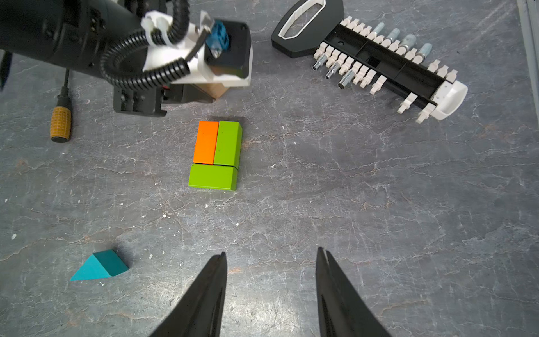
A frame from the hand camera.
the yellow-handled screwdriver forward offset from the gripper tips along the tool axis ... 242 mm
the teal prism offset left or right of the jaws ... left 217 mm
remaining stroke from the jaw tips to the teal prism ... 102 mm
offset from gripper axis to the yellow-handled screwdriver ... left 344 mm, up 9 mm
